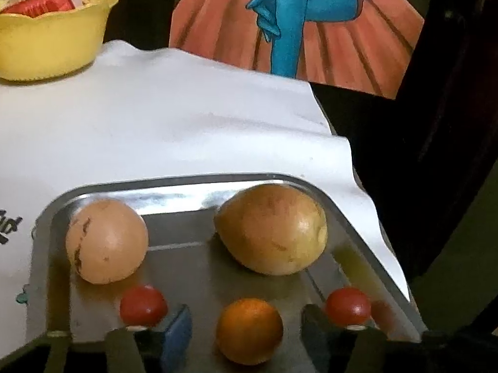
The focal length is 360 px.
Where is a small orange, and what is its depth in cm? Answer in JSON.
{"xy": [249, 331], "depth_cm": 16.2}
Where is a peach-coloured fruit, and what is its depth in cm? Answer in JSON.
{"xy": [107, 240], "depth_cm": 17.7}
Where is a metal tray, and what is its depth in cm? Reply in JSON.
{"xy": [47, 257], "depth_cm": 18.3}
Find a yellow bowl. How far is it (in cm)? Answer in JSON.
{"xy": [42, 42], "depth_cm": 33.1}
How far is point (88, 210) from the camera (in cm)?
18.1
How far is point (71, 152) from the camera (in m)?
0.29
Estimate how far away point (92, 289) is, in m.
0.19
